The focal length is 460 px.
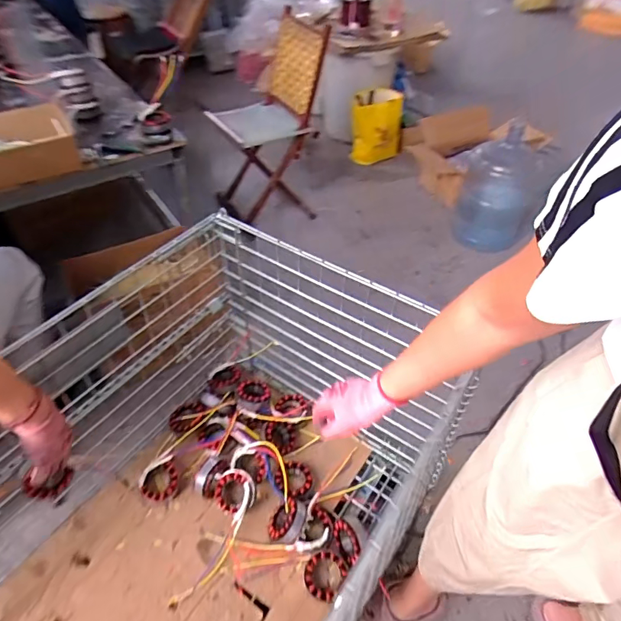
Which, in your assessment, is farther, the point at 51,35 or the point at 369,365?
the point at 51,35

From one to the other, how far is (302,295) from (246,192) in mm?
1081

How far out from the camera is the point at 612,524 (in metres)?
0.544

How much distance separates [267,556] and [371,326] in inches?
20.30

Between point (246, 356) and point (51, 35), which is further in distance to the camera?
point (51, 35)

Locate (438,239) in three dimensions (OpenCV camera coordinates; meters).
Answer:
(0.519, -0.287, 1.850)

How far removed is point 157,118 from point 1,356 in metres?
0.821

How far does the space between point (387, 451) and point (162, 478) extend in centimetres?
51.8

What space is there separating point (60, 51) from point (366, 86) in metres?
1.305

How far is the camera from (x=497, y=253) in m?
1.745

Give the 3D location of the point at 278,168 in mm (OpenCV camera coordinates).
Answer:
(-120, -529, 1691)

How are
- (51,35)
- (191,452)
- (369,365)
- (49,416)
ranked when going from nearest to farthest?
(49,416), (369,365), (191,452), (51,35)

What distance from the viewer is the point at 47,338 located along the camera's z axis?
2.360 feet

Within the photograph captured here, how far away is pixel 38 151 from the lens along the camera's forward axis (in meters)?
1.041

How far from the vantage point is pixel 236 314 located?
111.5 cm

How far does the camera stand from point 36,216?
5.835 feet

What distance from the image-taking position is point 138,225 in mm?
2084

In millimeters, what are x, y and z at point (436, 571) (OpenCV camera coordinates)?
(229, 474, 841)

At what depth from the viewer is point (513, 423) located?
646 millimetres

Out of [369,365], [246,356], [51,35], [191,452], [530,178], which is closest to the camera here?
[369,365]

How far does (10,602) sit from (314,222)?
1.497 m

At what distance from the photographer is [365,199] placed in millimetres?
2011

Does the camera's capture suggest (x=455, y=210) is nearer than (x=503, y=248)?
No
